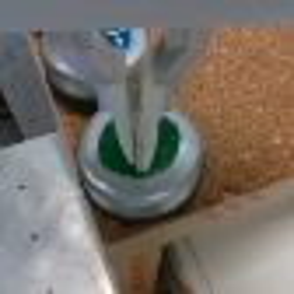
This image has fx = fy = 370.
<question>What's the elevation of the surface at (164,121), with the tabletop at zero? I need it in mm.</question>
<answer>Its height is 37 mm.</answer>
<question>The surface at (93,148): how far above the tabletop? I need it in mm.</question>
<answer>Its height is 35 mm.</answer>
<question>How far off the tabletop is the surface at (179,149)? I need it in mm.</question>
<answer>It's 36 mm up.</answer>
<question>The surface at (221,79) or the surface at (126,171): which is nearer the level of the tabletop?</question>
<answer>It's the surface at (221,79).</answer>
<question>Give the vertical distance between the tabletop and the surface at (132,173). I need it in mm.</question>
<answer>Its height is 37 mm.</answer>
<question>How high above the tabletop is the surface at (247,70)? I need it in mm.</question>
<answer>Its height is 0 mm.</answer>
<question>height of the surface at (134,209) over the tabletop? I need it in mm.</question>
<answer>Its height is 24 mm.</answer>
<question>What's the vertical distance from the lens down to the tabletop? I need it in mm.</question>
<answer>It's 198 mm up.</answer>
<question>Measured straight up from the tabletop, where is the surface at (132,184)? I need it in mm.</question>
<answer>It's 34 mm up.</answer>
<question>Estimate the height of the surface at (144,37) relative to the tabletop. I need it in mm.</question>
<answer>Its height is 40 mm.</answer>
